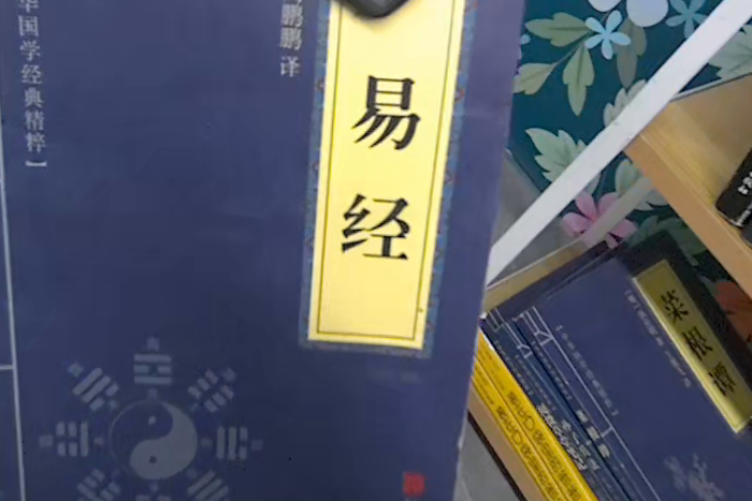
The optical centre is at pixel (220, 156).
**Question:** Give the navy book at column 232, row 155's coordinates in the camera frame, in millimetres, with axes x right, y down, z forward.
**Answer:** (-10, 2, 175)

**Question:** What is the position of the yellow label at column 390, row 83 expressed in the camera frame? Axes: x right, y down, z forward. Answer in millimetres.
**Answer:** (27, -14, 170)

